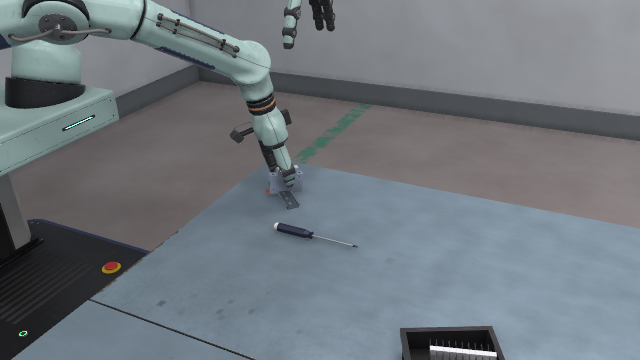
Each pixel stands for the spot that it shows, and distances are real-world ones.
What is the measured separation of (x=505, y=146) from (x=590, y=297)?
182.1 cm

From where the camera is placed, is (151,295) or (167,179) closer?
(151,295)

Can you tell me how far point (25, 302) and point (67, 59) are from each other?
0.592m

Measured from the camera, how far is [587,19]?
2.588 meters

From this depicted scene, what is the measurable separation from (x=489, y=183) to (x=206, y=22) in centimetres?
209.1

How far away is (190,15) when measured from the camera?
357.3 centimetres

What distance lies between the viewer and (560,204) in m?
2.205

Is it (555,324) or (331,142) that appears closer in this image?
(555,324)

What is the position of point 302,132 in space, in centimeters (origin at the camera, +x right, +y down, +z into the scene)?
(-9.0, -24.5, 292.4)

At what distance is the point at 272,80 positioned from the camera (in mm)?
3493

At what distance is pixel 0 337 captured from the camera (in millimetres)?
1266

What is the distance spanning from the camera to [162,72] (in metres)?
3.438

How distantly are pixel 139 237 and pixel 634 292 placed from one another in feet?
5.395

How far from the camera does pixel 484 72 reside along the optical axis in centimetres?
290.1

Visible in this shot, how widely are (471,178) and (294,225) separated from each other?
1.416 metres

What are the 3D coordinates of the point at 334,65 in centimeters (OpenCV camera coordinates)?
(8.4, -66.0, 327.0)

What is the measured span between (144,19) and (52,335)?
0.544m

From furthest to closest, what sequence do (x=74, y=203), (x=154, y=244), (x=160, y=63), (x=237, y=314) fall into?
1. (x=160, y=63)
2. (x=74, y=203)
3. (x=154, y=244)
4. (x=237, y=314)

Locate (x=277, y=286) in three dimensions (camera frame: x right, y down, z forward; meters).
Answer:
(-0.076, 0.190, 1.013)

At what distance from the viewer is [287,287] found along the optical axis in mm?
1010

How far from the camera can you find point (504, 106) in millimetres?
2919

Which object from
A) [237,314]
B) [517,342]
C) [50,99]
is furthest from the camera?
[50,99]
